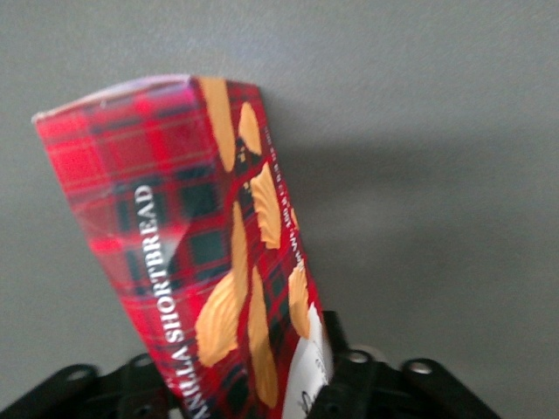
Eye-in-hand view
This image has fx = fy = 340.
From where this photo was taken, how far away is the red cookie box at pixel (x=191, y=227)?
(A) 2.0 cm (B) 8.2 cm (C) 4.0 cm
(B) 8.2 cm
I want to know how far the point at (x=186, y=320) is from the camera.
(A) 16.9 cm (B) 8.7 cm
(B) 8.7 cm
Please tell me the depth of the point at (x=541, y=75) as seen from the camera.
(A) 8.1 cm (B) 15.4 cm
(B) 15.4 cm
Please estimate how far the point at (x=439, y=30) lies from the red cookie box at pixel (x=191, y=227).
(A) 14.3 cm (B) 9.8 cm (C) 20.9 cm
(A) 14.3 cm
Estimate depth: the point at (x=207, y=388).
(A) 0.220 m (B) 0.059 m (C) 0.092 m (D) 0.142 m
(C) 0.092 m
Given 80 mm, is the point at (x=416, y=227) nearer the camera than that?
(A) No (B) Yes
(A) No
